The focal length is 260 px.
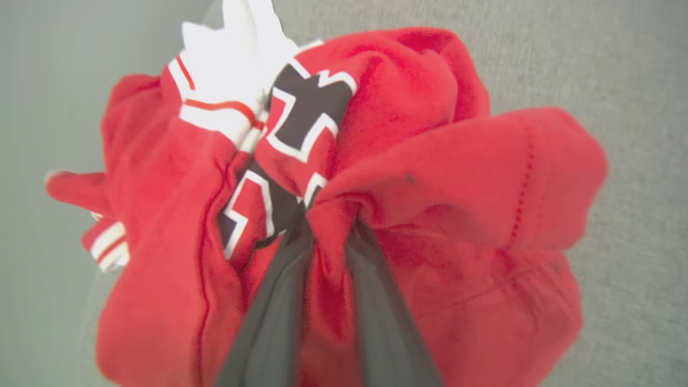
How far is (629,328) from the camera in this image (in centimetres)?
12.2

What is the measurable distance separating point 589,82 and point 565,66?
0.02 metres

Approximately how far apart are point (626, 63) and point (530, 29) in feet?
0.20

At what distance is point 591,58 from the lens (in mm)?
158

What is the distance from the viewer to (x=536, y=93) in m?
0.16

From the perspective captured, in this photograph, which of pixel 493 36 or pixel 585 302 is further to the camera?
pixel 493 36

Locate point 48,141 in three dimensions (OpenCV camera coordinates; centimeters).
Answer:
(-30.8, -4.7, 26.0)

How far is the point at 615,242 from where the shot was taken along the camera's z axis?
0.13 m

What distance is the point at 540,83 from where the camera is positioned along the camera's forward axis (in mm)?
158

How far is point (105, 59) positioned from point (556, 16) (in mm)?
422

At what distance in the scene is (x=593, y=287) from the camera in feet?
0.42

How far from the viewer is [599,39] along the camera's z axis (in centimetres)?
16.1

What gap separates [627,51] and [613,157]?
7.8cm

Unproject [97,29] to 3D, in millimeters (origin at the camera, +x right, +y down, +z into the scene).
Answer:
(-266, -171, 271)

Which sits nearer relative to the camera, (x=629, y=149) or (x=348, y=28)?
(x=629, y=149)

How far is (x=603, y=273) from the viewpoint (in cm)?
12.9

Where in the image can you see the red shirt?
(457, 183)
